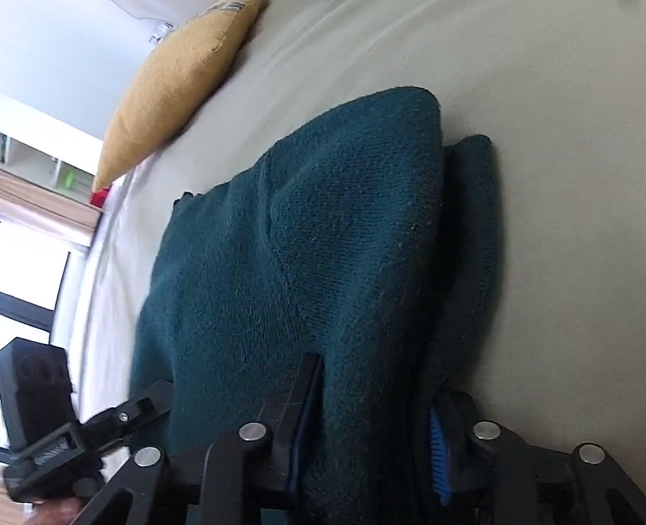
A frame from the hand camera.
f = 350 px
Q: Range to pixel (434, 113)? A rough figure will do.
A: 12 cm.
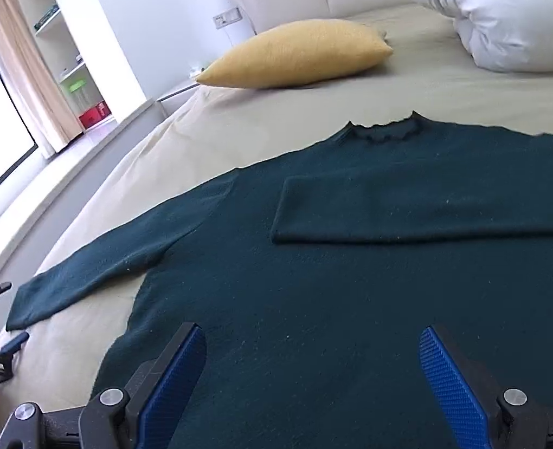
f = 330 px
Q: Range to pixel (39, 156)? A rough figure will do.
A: 227 cm.
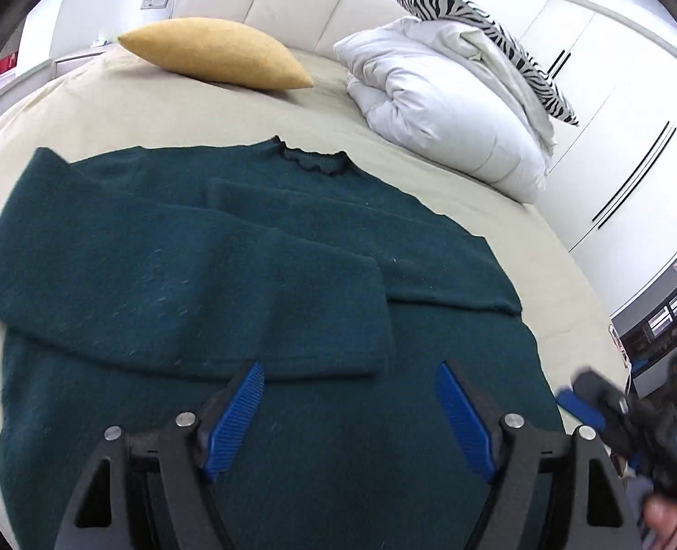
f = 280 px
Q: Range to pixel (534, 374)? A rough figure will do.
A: 23 cm.
